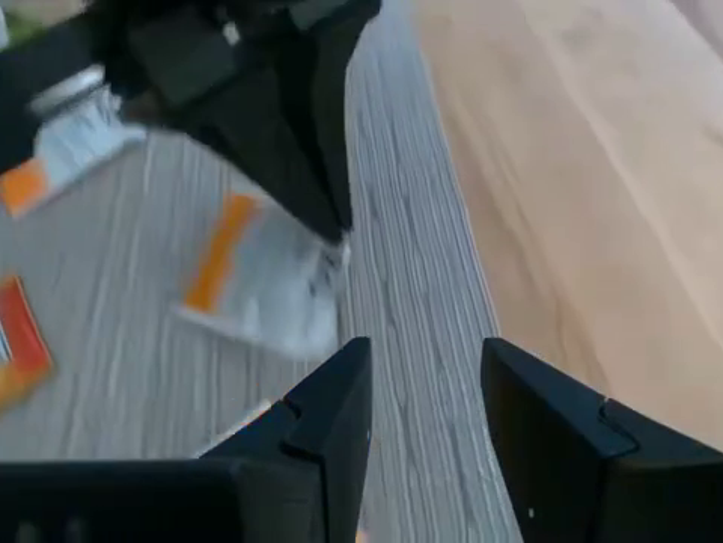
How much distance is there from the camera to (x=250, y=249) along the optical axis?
0.231 meters

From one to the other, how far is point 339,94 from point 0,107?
0.091 meters

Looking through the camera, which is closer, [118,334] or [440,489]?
[440,489]

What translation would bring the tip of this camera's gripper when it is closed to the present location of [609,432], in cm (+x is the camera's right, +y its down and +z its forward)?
(1.7, 0.2, -4.5)

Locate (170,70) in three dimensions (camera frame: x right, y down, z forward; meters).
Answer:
(-0.046, -0.049, 0.122)

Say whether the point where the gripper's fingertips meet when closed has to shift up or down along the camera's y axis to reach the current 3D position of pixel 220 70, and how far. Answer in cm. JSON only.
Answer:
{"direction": "up", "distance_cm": 7.1}

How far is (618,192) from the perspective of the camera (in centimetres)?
22.4

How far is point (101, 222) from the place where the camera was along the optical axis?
0.253 m

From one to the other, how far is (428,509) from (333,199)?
0.367 feet

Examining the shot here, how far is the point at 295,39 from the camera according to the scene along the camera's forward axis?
0.144 metres

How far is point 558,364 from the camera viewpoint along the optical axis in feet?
0.610

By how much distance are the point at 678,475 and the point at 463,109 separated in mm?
247

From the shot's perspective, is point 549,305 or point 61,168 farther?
point 61,168

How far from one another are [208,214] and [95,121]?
109mm

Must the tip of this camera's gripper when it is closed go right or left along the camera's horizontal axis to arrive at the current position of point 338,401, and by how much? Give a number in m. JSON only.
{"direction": "left", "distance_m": 0.020}

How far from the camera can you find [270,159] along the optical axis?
6.01 inches

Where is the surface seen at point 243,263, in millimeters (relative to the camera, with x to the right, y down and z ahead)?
(-54, -4, 228)

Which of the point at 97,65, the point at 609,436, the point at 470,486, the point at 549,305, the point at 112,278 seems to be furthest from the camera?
the point at 112,278

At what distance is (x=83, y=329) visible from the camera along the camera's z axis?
0.724 ft

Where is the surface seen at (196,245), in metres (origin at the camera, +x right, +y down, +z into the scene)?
(-0.078, -0.013, 0.238)

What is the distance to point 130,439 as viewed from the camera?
0.192m

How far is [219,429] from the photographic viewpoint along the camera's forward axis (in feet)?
0.621

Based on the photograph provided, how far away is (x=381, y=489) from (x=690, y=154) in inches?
8.37

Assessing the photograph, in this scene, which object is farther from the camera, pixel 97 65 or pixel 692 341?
pixel 692 341

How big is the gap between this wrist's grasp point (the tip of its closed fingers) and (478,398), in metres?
0.085

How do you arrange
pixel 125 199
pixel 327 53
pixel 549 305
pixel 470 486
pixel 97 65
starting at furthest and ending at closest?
pixel 125 199
pixel 549 305
pixel 470 486
pixel 327 53
pixel 97 65

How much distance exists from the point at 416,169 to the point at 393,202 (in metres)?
0.024
